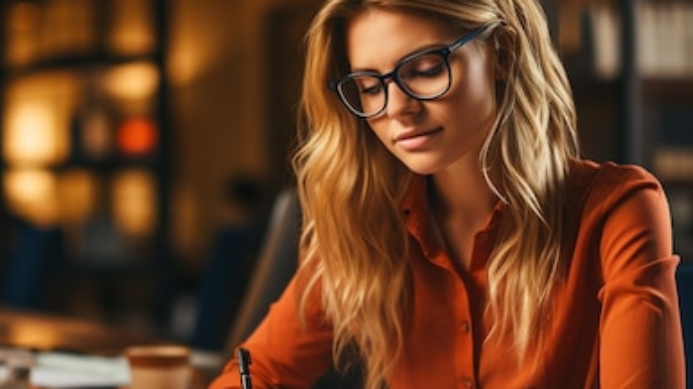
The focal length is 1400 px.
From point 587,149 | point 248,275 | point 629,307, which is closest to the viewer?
point 629,307

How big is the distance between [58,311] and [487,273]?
599cm

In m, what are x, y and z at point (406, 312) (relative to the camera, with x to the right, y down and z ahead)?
(0.08, 0.15, 1.82)

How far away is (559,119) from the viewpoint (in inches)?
69.6

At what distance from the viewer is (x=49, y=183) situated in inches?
321

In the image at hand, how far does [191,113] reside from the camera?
38.1 ft

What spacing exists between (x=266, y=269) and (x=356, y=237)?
978 mm

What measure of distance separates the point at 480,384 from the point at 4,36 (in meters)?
6.71

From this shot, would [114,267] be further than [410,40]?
Yes

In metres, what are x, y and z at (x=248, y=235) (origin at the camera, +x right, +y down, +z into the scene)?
(-0.28, 0.12, 4.01)

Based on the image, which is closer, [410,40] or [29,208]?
[410,40]

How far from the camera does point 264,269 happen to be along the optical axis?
2.79 meters

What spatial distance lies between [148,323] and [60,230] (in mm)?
2704

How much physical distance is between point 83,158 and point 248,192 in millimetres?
1837

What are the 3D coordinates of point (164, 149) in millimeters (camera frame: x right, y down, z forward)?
(-904, -222, 6948)

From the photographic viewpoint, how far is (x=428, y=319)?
1799mm

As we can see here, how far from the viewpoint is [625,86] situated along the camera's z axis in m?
4.15

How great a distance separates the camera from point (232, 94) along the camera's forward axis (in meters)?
11.5

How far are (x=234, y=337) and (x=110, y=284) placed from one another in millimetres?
5437

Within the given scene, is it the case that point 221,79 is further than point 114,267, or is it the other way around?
point 221,79

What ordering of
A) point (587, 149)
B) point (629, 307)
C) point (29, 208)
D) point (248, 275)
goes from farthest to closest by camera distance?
point (29, 208), point (248, 275), point (587, 149), point (629, 307)

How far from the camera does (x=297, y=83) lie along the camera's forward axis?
2.18 metres

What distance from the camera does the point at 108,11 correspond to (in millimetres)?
7928
